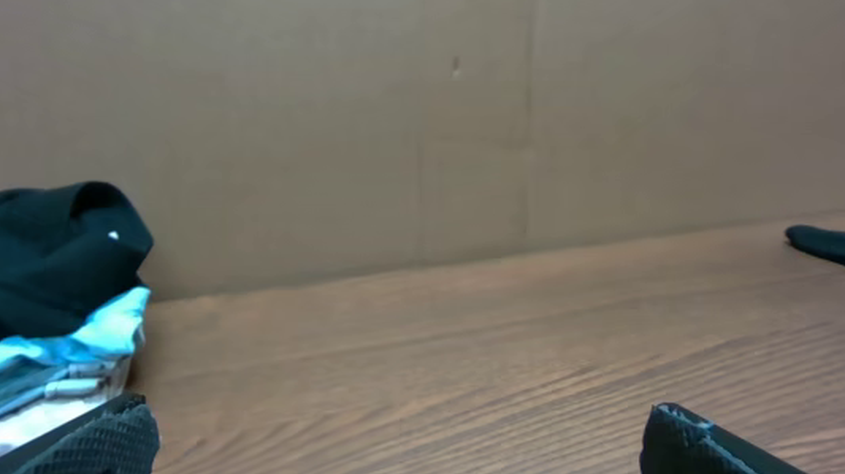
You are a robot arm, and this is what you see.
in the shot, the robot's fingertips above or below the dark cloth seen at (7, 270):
below
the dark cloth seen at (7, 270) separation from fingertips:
42cm
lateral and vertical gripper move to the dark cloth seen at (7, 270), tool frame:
left: 30cm, down: 12cm
